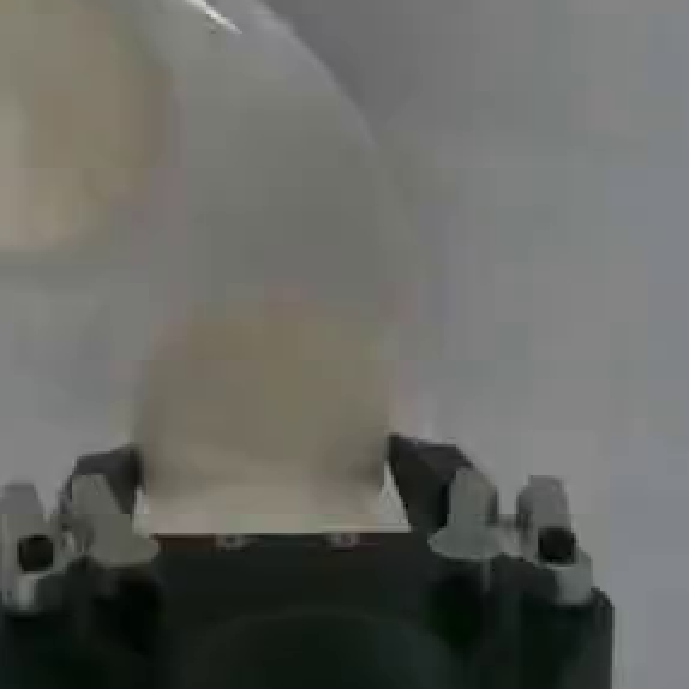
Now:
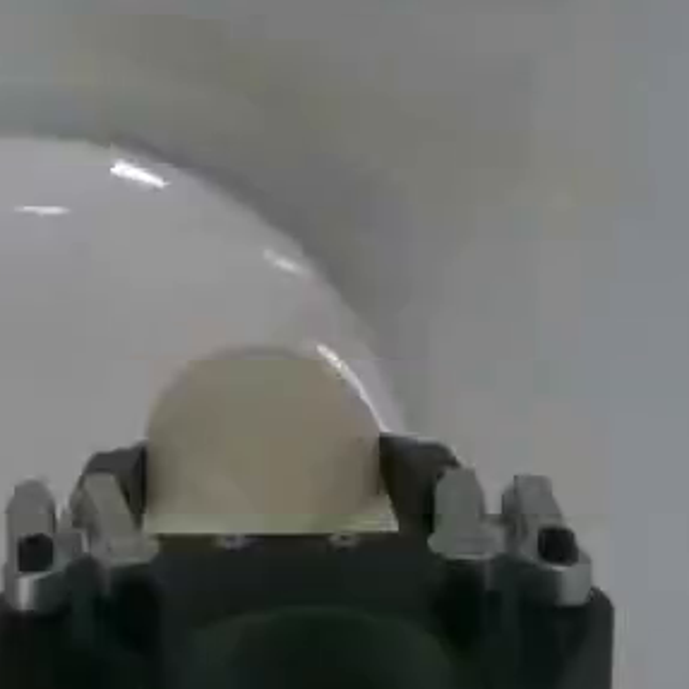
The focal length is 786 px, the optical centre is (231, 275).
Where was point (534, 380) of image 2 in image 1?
[579, 215]
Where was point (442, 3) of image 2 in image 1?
out of view
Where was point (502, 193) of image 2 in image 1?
out of view
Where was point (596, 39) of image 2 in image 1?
out of view
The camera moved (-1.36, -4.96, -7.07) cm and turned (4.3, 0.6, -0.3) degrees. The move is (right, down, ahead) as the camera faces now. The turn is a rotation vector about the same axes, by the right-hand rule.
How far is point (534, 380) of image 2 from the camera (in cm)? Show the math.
Match in image 1: (579, 215)
Lens distortion: small
With the camera's turn undone = (579, 215) rotated by (-4.3, -0.6, 0.3) degrees = (568, 276)
Parallax in y = 276 - 380 = -104 px
Pixels from centre = 276 - 275 = 1 px
Depth = (focal length · move down - pixels from centre · move ahead) / parallax = (786 · (-4.96) - 1 · (-7.07)) / (-104) = (-3898.56 - (-7.07)) / (-104) = -3891.49 / (-104) = 37.4 cm
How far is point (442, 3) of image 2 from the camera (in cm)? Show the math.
Match in image 1: out of view, so can't triangulate
Depth ≈ 36.2 cm
